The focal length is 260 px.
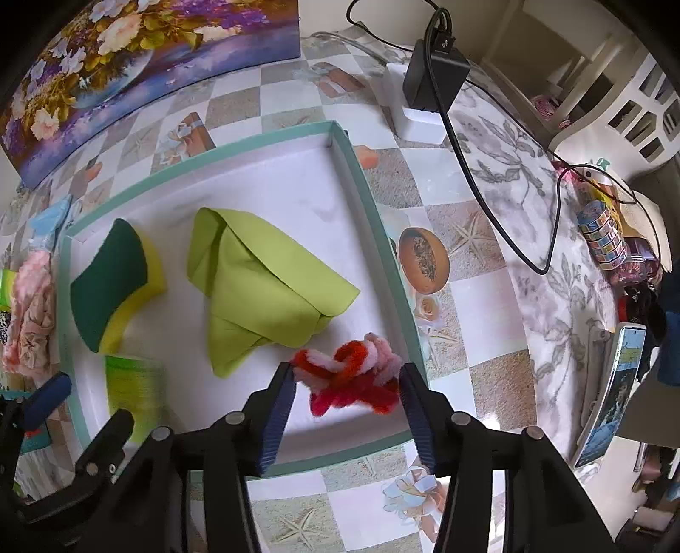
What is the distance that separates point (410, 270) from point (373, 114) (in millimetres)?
171

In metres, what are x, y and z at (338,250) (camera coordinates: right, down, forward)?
(-0.004, -0.035, 0.183)

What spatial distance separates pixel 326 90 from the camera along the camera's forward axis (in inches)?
8.59

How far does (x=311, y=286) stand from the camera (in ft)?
0.536

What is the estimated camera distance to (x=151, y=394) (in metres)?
0.135

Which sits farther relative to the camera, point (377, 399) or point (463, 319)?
point (463, 319)

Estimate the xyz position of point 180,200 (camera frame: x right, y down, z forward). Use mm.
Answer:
(-142, -85, 182)

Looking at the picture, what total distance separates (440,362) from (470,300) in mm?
54

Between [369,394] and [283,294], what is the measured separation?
83mm

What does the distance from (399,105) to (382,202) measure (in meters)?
0.109

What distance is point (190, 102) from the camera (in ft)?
0.690

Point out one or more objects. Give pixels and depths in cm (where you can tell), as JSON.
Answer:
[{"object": "black adapter", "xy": [449, 79]}, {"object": "folded lime cloth", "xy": [264, 289], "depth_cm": 15.5}, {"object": "green-and-yellow sponge", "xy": [110, 281]}, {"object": "green tissue pack", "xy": [132, 391], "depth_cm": 12.5}, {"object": "phone", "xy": [612, 382]}, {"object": "pink floral cloth", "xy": [29, 315]}]

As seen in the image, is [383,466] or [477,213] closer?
[383,466]

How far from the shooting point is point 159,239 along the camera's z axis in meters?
0.175

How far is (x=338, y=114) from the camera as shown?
0.211 metres

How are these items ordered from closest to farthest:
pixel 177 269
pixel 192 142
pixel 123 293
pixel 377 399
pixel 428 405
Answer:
pixel 428 405
pixel 377 399
pixel 123 293
pixel 177 269
pixel 192 142

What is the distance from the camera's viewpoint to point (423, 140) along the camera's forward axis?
8.42 inches

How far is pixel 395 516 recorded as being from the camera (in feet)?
0.495
